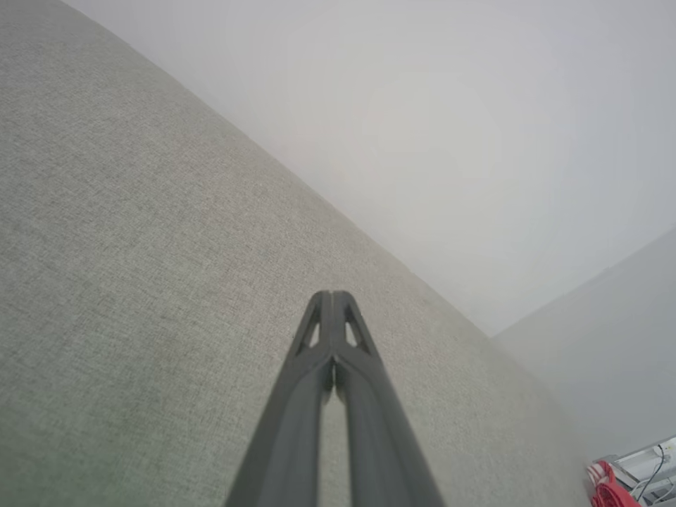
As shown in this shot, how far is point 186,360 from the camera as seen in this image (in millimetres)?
185

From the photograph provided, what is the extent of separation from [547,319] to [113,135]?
0.916 meters

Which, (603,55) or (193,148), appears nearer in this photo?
(193,148)

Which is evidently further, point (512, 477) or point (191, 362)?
point (512, 477)

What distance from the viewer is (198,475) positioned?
158mm

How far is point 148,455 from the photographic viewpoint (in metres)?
0.149

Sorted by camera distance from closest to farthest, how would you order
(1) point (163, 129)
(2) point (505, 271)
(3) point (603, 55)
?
(1) point (163, 129) → (3) point (603, 55) → (2) point (505, 271)

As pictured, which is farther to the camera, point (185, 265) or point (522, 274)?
point (522, 274)

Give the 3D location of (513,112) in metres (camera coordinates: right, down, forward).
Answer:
(0.296, -0.239, 0.567)

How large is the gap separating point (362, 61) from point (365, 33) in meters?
0.039

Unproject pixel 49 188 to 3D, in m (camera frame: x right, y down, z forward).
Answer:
(-0.167, -0.038, 0.193)

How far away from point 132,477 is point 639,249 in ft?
3.033

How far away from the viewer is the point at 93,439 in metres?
0.140

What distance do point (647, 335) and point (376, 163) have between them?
0.820m

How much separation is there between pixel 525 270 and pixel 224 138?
677 mm

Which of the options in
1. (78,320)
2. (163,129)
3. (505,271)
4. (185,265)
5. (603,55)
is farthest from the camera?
(505,271)

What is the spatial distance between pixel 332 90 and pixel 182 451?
1.781ft

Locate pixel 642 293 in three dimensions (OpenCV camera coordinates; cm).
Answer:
(69.6, 9.2, 76.8)

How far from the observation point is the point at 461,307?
2.707 ft

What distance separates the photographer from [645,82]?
51.2cm

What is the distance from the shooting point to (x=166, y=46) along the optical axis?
1.726 ft

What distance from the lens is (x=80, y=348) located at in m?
0.155

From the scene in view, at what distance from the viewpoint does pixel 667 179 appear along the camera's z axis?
0.620 meters
